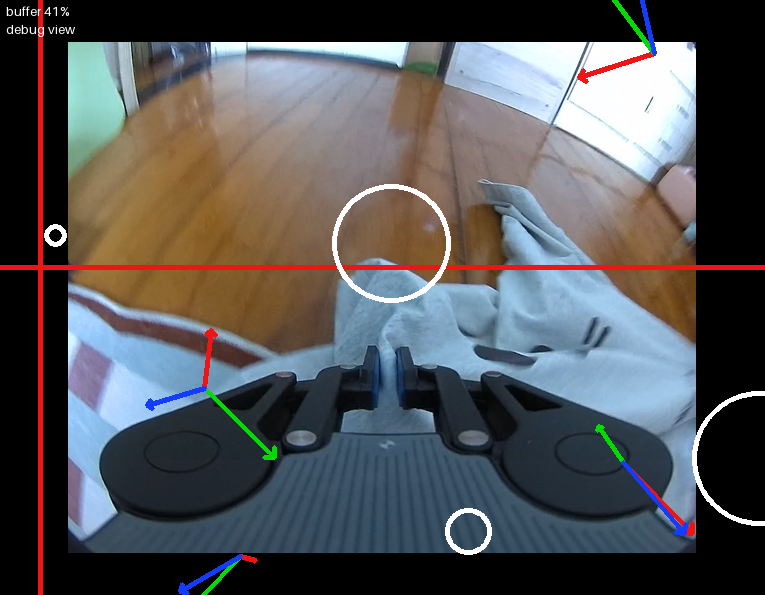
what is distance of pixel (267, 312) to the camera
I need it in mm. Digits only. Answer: 244
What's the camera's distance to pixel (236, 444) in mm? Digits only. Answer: 56
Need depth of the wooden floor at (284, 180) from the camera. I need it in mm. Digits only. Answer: 350
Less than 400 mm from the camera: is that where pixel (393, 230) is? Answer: yep
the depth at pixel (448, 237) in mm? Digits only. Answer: 340
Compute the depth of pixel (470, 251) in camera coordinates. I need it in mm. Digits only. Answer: 333
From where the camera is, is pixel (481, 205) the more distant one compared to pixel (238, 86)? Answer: nope
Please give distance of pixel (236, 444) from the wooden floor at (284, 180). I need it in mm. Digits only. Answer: 364
